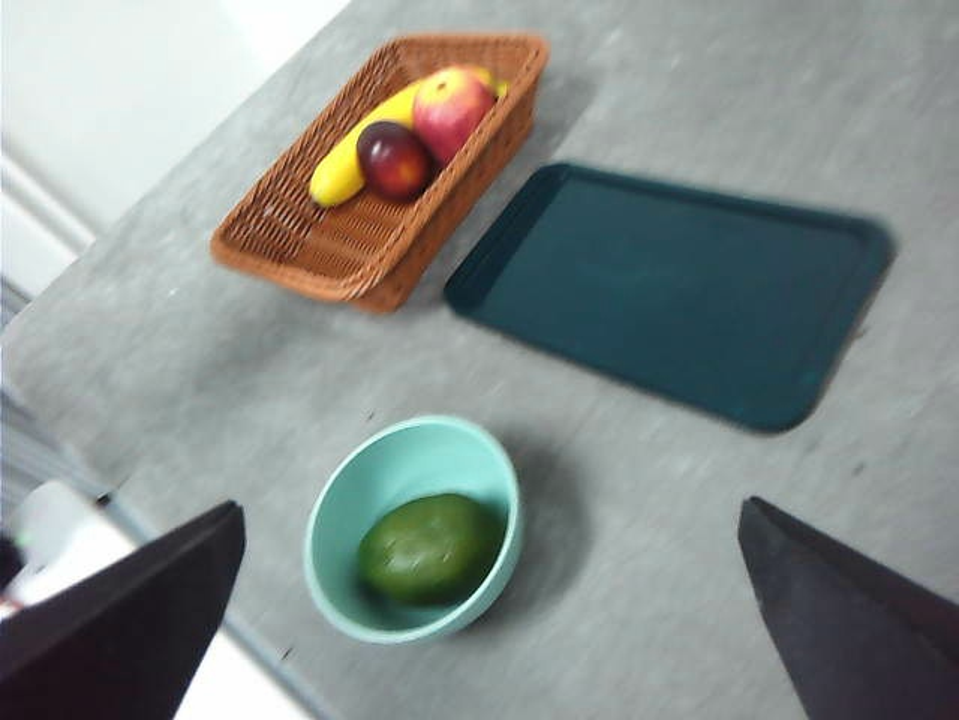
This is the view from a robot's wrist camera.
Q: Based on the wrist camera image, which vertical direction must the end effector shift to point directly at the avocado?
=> Down.
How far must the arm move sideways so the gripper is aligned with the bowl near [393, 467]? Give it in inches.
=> Left 2.3 inches.
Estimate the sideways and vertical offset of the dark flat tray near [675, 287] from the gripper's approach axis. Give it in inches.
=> Right 4.7 inches, down 1.8 inches.
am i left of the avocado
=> No.
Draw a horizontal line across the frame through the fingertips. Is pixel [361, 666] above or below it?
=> Below.
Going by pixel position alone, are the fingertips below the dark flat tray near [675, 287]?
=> Yes.
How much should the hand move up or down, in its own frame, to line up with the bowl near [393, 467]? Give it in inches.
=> Down 5.3 inches.
